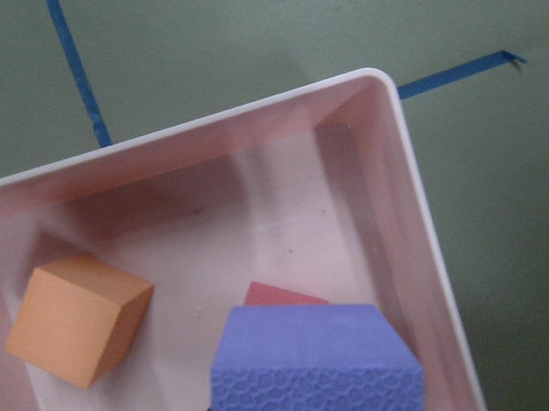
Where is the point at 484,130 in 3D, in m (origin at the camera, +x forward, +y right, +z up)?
(0.311, 0.157, 0.056)

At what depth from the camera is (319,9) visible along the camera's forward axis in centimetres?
31.3

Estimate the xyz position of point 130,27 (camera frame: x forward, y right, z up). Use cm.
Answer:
(32.1, -11.1, 13.8)

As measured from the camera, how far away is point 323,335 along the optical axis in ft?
0.518

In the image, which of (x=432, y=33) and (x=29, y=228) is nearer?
(x=432, y=33)

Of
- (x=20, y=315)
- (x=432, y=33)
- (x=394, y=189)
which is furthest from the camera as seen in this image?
(x=432, y=33)

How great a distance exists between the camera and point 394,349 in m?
0.145

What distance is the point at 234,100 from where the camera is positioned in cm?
31.9

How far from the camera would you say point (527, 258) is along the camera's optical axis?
0.314 m

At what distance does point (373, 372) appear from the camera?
13.3 centimetres

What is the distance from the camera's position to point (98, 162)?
9.17 inches

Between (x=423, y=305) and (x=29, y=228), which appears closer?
(x=423, y=305)

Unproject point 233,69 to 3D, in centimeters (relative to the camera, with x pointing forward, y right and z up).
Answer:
(31.8, -3.2, 10.4)

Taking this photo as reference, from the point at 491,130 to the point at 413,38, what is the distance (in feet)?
0.296

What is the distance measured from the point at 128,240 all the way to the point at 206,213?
65 millimetres

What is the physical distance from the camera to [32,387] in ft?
1.111

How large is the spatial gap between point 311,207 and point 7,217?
0.238 meters

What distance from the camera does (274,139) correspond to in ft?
1.037

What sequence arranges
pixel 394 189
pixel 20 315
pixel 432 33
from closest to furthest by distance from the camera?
pixel 394 189, pixel 20 315, pixel 432 33

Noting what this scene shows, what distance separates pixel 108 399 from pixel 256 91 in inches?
10.70

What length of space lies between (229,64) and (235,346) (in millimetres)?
233

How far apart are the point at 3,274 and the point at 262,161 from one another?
0.229 m
